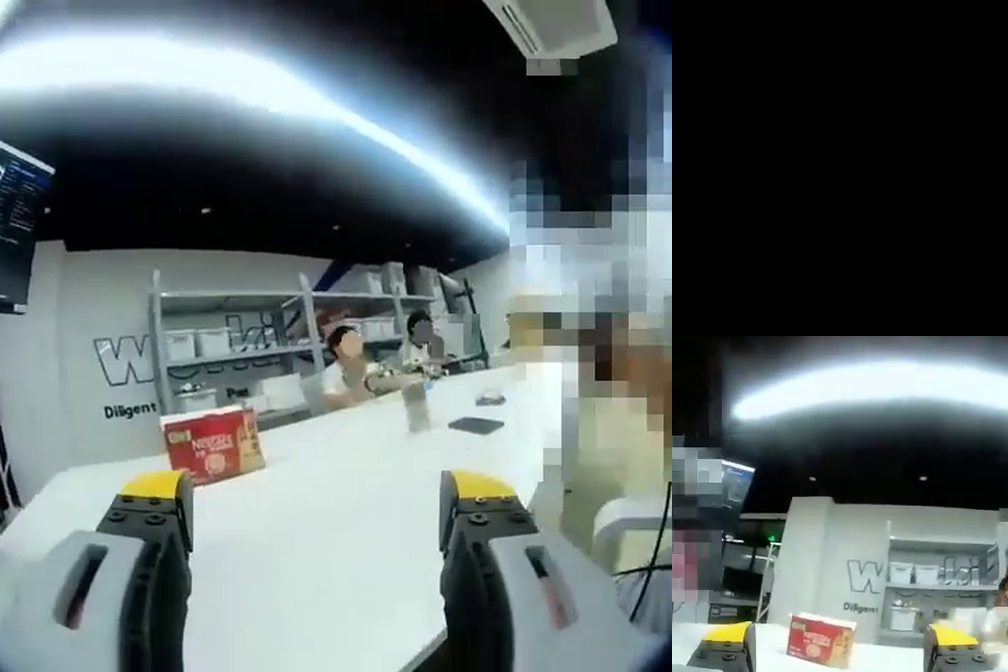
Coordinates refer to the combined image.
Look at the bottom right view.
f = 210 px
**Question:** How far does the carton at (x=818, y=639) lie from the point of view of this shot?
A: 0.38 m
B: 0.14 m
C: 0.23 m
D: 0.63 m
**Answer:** D

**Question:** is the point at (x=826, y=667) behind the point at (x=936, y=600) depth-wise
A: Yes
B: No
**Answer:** B

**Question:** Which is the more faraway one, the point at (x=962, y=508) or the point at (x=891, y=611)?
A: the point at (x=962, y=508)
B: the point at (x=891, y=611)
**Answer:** A

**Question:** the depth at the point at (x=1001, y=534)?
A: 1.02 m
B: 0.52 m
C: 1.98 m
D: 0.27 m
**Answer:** C

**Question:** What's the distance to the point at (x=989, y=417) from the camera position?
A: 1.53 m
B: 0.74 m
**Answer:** A

